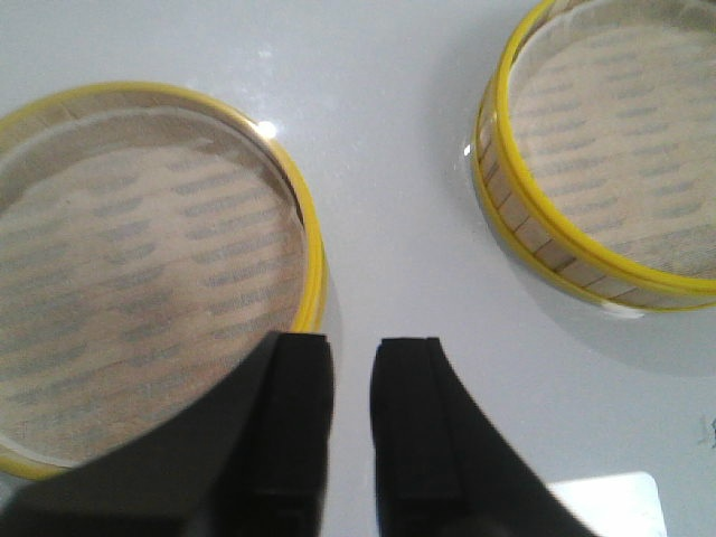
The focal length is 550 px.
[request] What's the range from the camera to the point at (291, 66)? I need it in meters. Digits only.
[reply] 0.40
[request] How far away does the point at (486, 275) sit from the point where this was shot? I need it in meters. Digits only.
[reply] 0.35
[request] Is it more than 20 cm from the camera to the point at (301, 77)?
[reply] Yes.
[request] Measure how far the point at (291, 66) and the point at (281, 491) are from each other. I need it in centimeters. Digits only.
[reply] 36
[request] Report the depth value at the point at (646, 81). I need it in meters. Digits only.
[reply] 0.36
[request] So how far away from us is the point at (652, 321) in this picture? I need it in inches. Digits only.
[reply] 14
